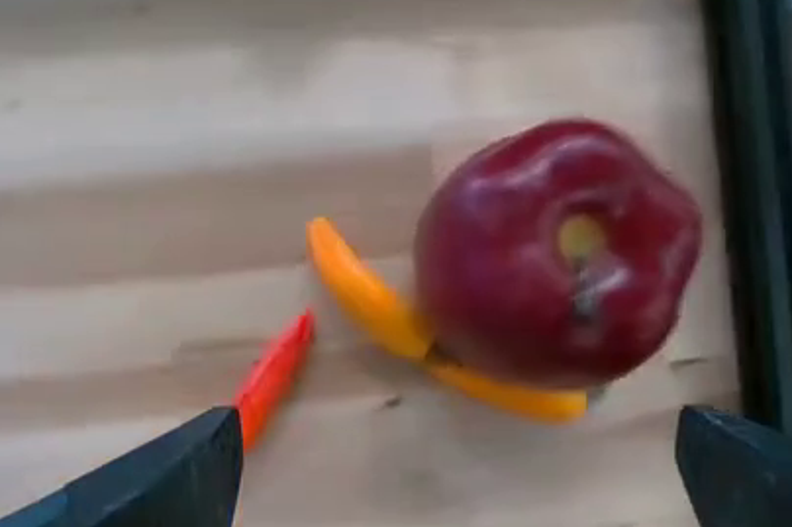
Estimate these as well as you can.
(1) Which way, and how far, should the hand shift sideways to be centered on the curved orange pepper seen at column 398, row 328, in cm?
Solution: left 1.5 cm
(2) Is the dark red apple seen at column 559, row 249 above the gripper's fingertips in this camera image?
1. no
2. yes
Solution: 2
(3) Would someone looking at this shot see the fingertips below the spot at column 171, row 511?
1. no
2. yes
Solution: 1
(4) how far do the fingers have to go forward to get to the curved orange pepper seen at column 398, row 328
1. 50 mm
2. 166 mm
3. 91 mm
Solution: 3
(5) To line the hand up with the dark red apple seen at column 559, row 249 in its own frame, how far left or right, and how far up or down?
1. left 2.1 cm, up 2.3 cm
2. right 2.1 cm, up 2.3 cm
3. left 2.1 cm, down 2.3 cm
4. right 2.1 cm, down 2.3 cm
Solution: 2
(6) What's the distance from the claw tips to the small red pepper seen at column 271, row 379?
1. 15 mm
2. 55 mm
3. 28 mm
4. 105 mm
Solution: 4
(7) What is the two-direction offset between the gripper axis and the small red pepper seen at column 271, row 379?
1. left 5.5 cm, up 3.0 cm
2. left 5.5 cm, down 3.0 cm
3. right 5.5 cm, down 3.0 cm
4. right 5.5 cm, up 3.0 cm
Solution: 2
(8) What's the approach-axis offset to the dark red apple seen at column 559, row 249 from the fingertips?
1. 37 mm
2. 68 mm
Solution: 1
